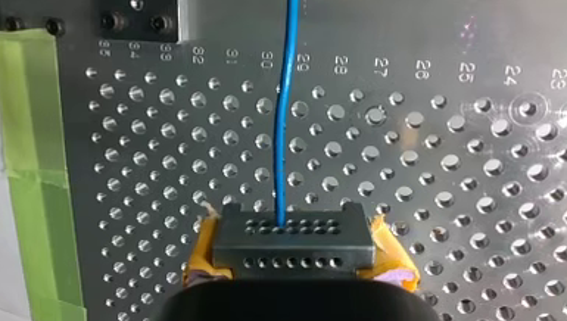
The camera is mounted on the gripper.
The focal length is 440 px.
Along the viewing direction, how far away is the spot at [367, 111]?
Roughly 23.1 cm from the viewpoint.
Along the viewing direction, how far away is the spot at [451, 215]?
Roughly 23.3 cm from the viewpoint.
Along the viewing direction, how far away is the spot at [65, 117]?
Roughly 28.3 cm from the viewpoint.
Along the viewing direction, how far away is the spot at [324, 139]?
Roughly 24.1 cm from the viewpoint.
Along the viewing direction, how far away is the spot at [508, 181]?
Roughly 22.1 cm from the viewpoint.
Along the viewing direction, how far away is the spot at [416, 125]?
Roughly 22.6 cm from the viewpoint.
